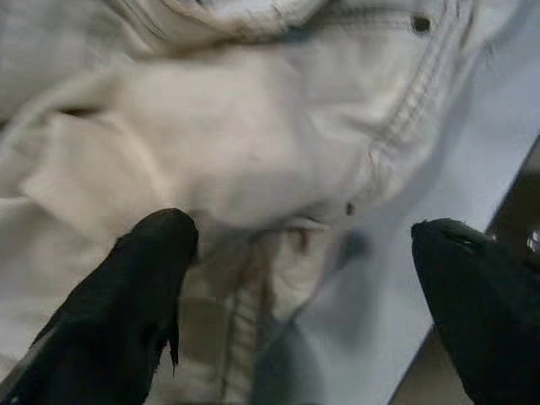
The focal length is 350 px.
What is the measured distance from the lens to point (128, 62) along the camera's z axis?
0.116 m

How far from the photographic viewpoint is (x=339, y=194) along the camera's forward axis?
118 millimetres

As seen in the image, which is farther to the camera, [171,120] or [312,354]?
[312,354]

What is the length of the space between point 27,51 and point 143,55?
0.122 ft

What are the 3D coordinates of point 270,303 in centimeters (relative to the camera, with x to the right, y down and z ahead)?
(-0.1, 3.6, 12.7)

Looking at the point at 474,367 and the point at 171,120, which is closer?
the point at 474,367

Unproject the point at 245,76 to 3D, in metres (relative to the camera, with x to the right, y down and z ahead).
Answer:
(-0.009, -0.042, 0.110)

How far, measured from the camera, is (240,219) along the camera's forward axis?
105 millimetres

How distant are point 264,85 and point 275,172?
0.030 meters

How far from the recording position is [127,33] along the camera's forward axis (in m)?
0.117

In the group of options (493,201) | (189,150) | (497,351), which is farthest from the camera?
(493,201)

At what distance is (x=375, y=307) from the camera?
0.481 feet

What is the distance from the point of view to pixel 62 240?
0.105 m

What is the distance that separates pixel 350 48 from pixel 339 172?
1.98 inches

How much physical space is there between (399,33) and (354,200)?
66mm

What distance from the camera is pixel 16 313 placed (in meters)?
0.110

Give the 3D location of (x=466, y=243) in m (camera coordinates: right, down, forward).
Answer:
(0.043, 0.008, 0.076)

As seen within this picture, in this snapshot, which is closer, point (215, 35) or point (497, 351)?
point (497, 351)

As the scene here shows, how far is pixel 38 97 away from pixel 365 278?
0.462 feet

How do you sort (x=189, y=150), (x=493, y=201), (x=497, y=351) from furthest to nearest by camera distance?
1. (x=493, y=201)
2. (x=189, y=150)
3. (x=497, y=351)

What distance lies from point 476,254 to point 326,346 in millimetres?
96

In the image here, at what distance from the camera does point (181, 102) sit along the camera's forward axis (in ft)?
0.351

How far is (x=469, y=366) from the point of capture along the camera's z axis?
2.82 inches
